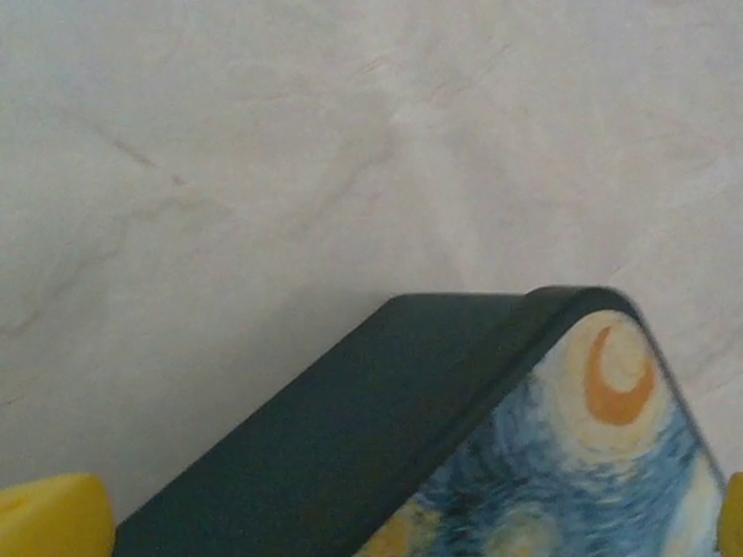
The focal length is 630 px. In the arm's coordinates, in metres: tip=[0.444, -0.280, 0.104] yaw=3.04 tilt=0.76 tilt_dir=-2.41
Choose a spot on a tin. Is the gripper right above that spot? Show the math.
Tin: at (548, 525)
Going straight down, the gripper lands at: (400, 500)
Gap right in the image ≈ 0.030 m
Gap up in the image ≈ -0.009 m
Image right, in the arm's axes = (cos(yaw), sin(yaw)) = (cos(3.04), sin(3.04)) = (-0.995, 0.101)
Image up, in the arm's axes = (-sin(yaw), cos(yaw)) = (-0.101, -0.995)
Move = gap right × image right + gap up × image up = 0.030 × (-0.995, 0.101) + (-0.009) × (-0.101, -0.995) = (-0.029, 0.012) m
Goal = tip + move = (0.444, -0.280) + (-0.029, 0.012) = (0.415, -0.268) m
Length of the move = √((-0.029)² + 0.012²) = 0.031 m
Lined up (within 0.02 m)? 0.031 ≥ 0.02, so no
